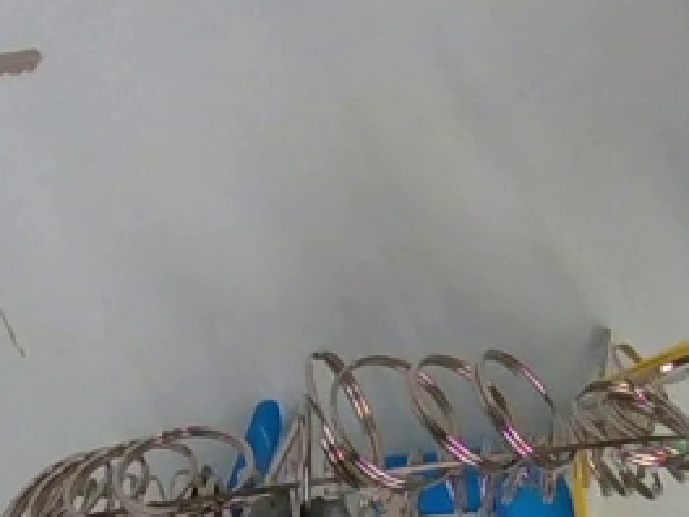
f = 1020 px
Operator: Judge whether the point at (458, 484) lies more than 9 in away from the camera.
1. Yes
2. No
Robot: 1
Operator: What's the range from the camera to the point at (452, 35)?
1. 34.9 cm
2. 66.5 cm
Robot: 1
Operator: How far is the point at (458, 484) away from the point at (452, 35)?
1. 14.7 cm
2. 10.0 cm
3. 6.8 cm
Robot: 1
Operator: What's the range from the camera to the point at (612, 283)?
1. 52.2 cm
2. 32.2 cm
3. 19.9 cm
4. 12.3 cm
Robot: 2
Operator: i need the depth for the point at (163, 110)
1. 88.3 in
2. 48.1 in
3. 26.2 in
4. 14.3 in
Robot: 4
